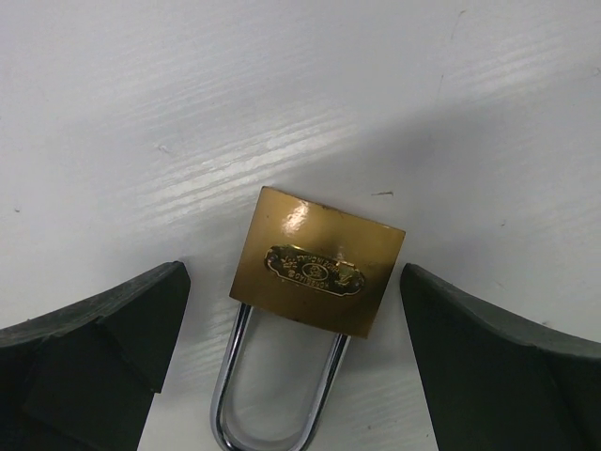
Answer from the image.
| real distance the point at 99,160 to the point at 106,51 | 4.3 cm |
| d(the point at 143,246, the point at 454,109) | 13.9 cm |
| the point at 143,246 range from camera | 15.4 cm |
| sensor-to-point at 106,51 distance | 14.4 cm |
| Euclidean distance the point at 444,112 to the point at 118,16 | 13.4 cm |
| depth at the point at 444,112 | 14.5 cm |
